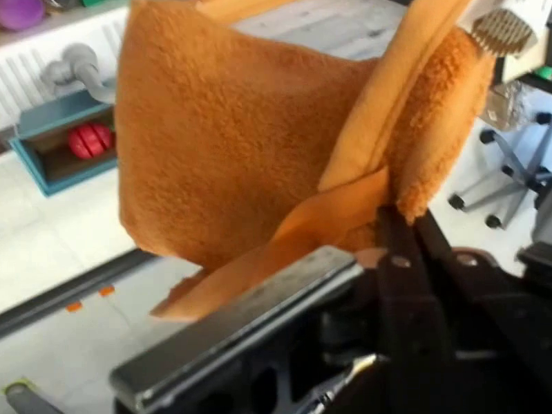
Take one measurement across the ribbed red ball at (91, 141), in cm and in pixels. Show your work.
Physical span ~ 4.6 cm
Opposite edges: (85, 124), (96, 156)
Span in pixels = sqrt((96 - 85)**2 + (156 - 124)**2) = 34 px
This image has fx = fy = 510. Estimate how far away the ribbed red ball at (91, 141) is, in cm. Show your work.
Depth = focal length * physical span / span in pixels = 510 * 4.6 / 34 = 69.0 cm
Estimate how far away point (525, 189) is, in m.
2.572
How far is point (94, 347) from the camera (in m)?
1.747
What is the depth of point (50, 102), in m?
0.749
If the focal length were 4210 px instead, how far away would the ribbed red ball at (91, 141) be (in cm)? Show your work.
Depth = focal length * physical span / span in pixels = 4210 * 4.6 / 34 = 569.6 cm
